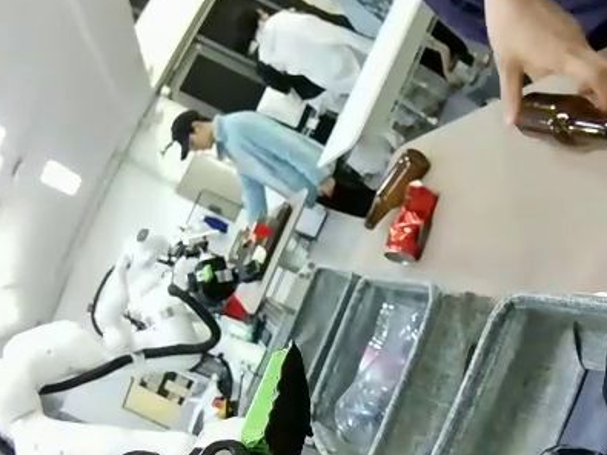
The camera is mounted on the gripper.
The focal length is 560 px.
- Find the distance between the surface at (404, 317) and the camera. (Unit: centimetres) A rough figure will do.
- 66 centimetres from the camera.
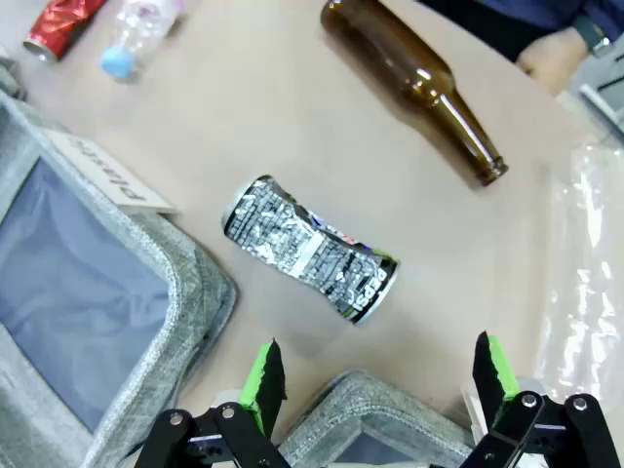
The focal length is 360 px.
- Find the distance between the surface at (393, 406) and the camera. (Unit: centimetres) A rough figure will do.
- 16 centimetres from the camera.
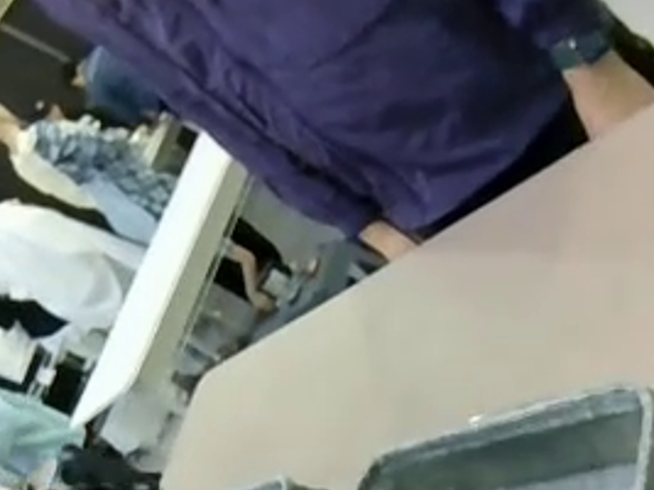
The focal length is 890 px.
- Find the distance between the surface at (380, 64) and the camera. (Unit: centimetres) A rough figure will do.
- 83 centimetres from the camera.
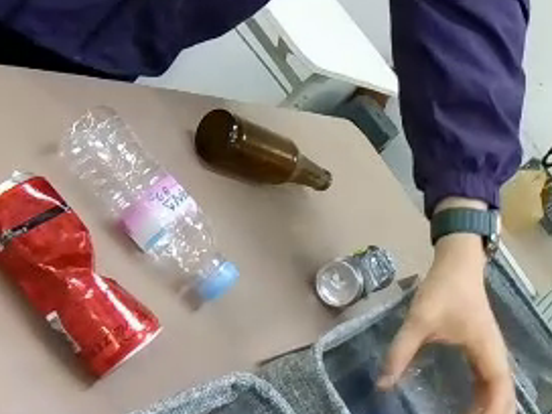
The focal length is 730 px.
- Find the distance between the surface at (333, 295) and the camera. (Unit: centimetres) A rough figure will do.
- 72 centimetres from the camera.
